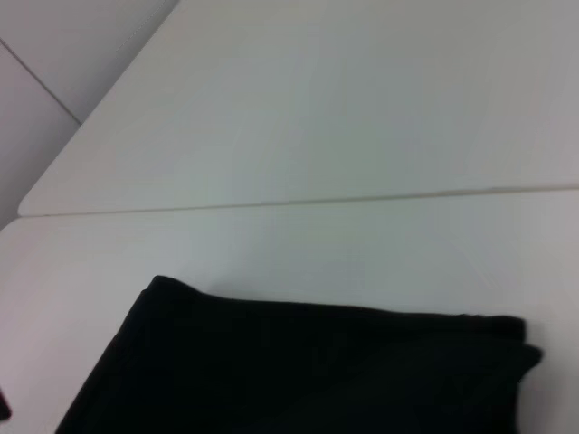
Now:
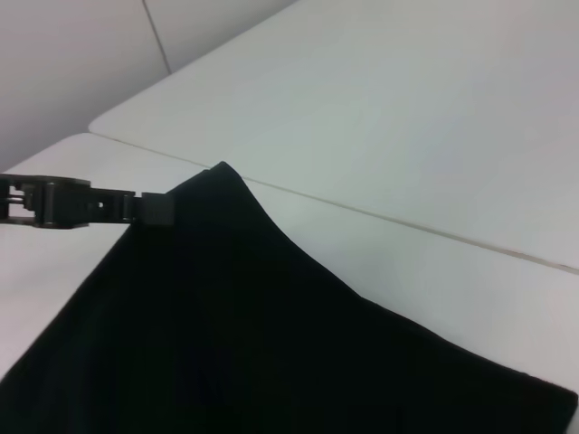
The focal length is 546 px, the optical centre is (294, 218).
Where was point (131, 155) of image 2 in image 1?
[66, 222]
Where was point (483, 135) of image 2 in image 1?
[386, 78]
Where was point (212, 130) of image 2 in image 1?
[134, 168]
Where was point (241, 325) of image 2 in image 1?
[218, 360]
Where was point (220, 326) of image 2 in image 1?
[199, 369]
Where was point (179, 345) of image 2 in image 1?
[167, 403]
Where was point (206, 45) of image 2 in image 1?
[103, 81]
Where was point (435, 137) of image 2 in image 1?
[343, 97]
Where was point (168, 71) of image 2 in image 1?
[77, 122]
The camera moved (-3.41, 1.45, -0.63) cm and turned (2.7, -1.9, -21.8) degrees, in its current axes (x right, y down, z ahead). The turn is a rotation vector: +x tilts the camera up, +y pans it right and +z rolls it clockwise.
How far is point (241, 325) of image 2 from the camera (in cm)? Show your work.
Match in image 1: (218, 360)
Lens distortion: small
With the camera's turn undone = (218, 360) rotated by (-2.7, 1.9, 21.8) degrees = (183, 351)
Shift in x = 183 - 241 = -58 px
Pixels from centre = 183 - 294 = -111 px
Depth = (focal length * move right - pixels from centre * move ahead) / shift = (546 * (-3.41) - (-111) * (-0.63)) / (-58) = (-1861.86 - 69.93) / (-58) = -1931.79 / (-58) = 33.3 cm
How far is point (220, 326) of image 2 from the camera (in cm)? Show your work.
Match in image 1: (199, 369)
Lens distortion: small
With the camera's turn undone = (199, 369) rotated by (-2.7, 1.9, 21.8) degrees = (162, 352)
Shift in x = 162 - 220 = -58 px
Pixels from centre = 162 - 294 = -132 px
Depth = (focal length * move right - pixels from centre * move ahead) / shift = (546 * (-3.41) - (-132) * (-0.63)) / (-58) = (-1861.86 - 83.16) / (-58) = -1945.02 / (-58) = 33.5 cm
